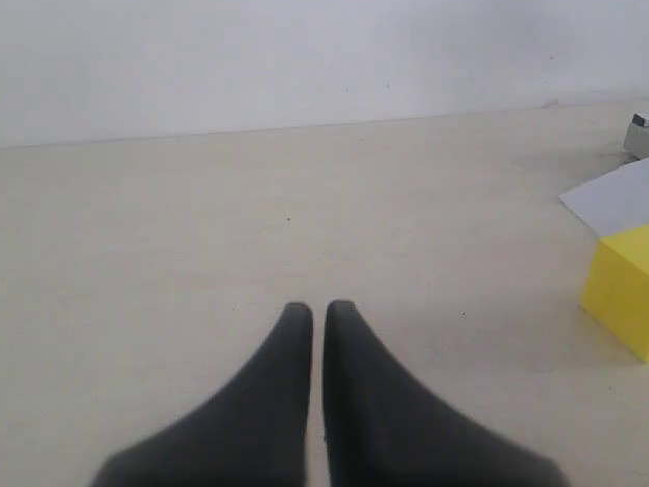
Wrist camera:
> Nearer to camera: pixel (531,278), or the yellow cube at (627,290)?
The yellow cube at (627,290)
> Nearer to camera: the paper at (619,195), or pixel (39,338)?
Pixel (39,338)
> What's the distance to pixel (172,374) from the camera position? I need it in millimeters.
341 millimeters
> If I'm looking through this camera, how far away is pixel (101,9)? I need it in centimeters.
55.5 centimeters
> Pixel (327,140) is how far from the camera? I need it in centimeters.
62.7 centimeters
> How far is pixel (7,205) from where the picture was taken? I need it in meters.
0.534 meters
